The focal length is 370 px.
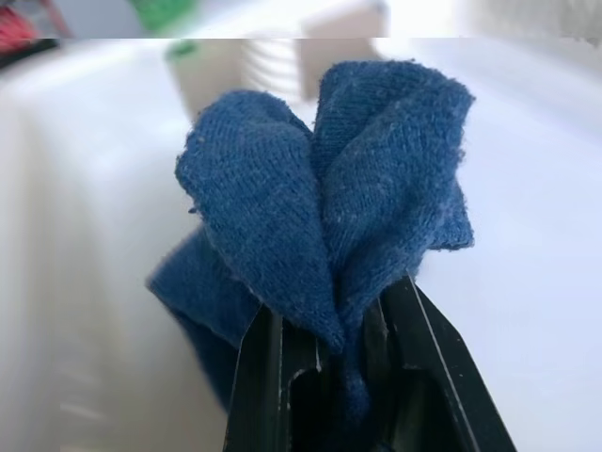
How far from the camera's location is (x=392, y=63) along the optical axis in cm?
7.4

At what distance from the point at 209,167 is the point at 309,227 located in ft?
0.073

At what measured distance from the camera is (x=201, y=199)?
2.62 inches

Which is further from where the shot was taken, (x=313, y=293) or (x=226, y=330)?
(x=226, y=330)

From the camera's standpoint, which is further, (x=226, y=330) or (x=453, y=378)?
(x=226, y=330)

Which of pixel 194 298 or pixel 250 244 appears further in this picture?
pixel 194 298

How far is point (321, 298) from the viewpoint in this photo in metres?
0.062

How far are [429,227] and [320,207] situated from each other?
0.019 m

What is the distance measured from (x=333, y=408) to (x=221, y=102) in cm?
6.6

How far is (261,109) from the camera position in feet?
0.284

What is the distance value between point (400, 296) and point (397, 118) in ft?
0.105

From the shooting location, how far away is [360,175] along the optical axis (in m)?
0.066

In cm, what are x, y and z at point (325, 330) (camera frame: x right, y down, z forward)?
(0.5, 1.7, 6.2)

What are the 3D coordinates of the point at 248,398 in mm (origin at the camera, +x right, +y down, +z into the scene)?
(-7, 26, 56)

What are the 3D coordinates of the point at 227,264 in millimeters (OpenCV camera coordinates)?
(-12, 7, 66)

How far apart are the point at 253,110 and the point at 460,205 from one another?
0.049 meters

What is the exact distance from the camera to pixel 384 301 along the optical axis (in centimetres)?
6.7

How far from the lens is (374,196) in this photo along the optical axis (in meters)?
0.064

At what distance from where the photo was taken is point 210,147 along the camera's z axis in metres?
0.072

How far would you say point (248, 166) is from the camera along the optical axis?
0.070m
